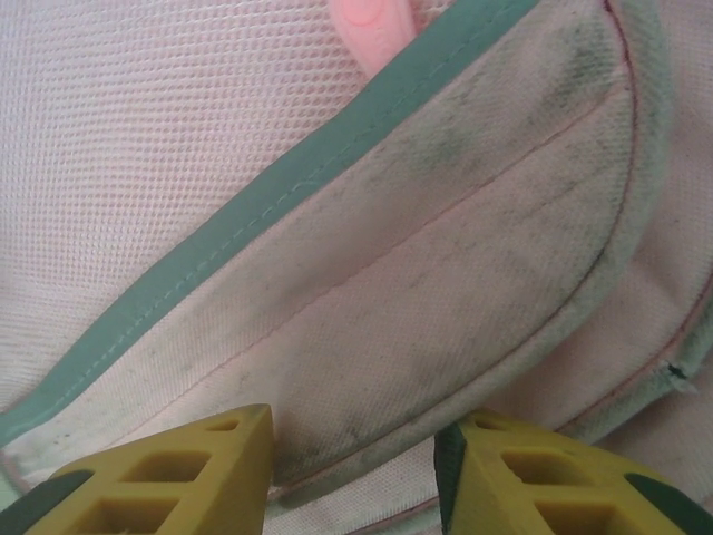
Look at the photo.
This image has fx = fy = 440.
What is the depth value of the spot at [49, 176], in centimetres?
10.2
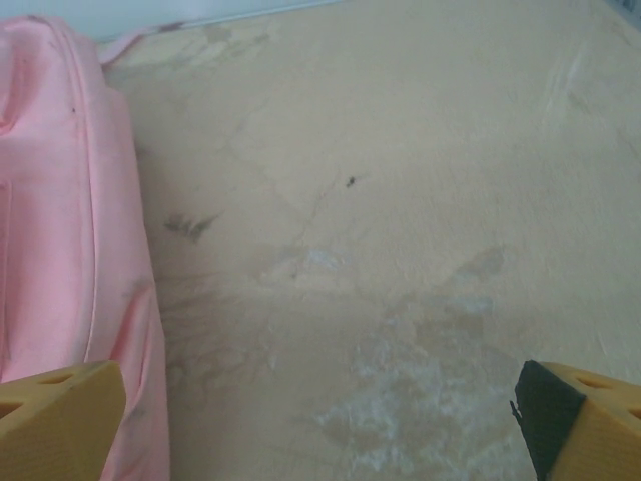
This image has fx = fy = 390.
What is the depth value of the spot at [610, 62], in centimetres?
26.1
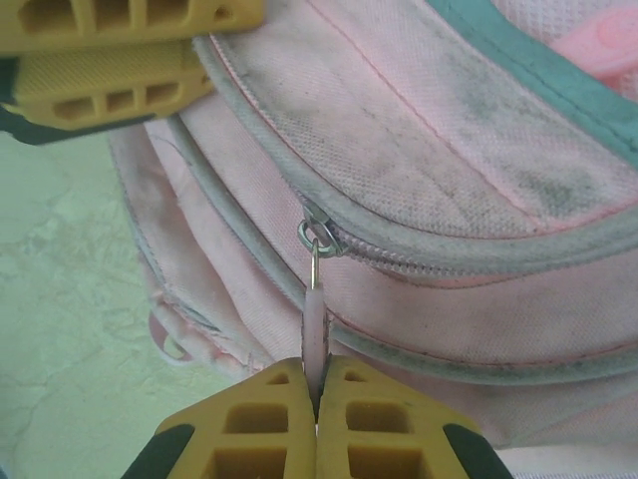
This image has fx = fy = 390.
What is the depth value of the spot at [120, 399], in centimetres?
24.3
